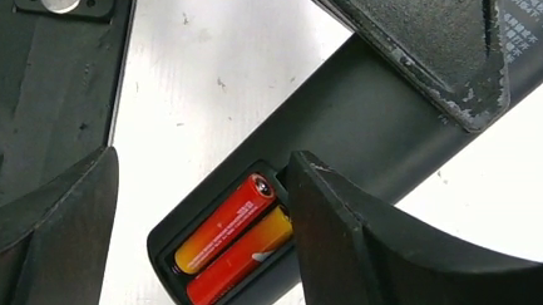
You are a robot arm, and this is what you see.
What is the longest dimension of the small red cylindrical battery located at 255,196?
[A] 39 mm
[B] 63 mm
-> A
